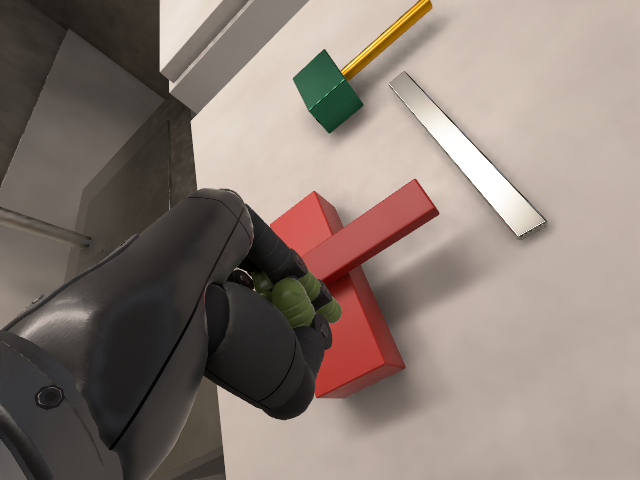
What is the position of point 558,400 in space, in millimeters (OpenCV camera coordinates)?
(161, 108, 222)

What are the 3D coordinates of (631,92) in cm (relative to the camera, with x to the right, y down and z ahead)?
(25.1, -11.9, 26.5)

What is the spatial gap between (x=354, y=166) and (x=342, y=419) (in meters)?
0.278

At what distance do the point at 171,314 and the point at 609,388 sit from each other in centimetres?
26.8

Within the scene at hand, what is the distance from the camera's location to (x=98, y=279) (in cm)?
7.8

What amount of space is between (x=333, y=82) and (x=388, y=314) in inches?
11.45

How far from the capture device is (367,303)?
0.297 metres

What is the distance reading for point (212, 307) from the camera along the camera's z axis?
0.093 meters

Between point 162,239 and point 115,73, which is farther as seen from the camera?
point 115,73

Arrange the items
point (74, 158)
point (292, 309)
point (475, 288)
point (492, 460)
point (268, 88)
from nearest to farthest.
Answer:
point (292, 309)
point (492, 460)
point (475, 288)
point (268, 88)
point (74, 158)

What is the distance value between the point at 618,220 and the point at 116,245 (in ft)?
4.127

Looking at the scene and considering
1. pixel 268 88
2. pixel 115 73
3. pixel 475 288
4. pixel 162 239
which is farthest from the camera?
pixel 115 73

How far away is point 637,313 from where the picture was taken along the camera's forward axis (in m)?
0.216

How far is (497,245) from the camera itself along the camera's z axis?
280 mm

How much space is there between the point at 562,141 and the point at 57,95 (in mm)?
2602

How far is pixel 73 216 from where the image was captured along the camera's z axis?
1.620 meters

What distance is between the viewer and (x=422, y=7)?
1.315ft

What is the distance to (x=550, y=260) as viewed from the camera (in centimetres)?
25.4

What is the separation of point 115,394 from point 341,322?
0.772ft

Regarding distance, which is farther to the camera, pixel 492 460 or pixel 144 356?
pixel 492 460

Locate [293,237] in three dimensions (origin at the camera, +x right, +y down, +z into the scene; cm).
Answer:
(-2.9, -0.3, 36.0)

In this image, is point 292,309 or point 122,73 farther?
point 122,73

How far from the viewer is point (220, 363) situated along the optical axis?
94 millimetres
